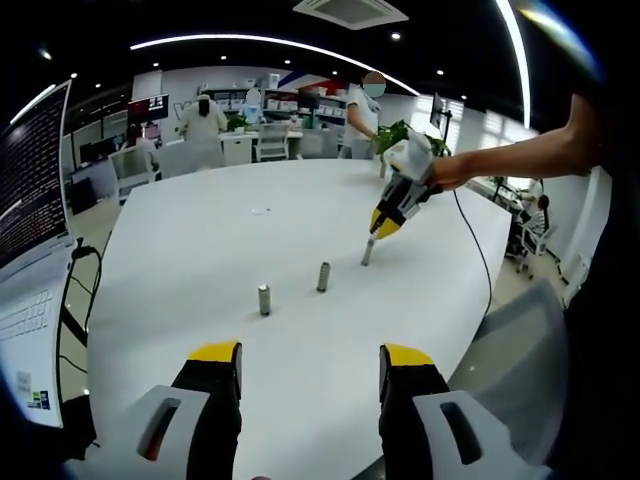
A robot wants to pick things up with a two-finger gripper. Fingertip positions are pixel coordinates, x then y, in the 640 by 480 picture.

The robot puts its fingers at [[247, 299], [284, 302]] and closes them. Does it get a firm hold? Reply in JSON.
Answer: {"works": true}

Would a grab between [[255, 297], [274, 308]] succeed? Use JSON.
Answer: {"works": true}

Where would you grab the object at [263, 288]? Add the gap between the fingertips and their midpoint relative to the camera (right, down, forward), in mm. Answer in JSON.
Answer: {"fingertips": [[251, 300], [279, 304]], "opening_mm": 42, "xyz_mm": [-71, 74, 290]}

